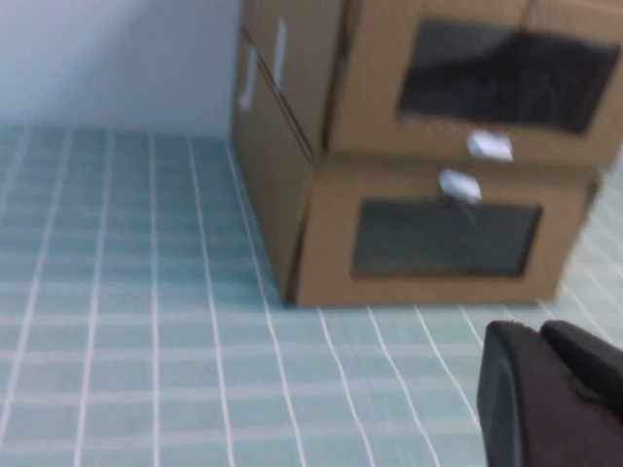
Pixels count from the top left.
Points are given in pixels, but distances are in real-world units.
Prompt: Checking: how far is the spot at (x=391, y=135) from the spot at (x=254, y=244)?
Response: 21.7 centimeters

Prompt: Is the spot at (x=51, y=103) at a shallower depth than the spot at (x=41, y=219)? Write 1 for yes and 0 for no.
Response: 0

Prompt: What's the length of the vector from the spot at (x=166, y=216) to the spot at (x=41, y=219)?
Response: 12.2 centimeters

